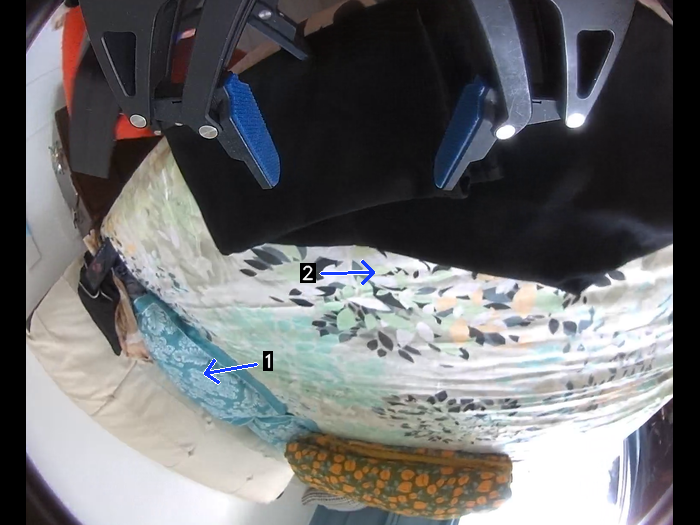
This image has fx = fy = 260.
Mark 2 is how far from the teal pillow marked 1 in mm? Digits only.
722

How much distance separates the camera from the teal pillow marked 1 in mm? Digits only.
693

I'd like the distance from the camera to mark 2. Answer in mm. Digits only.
283

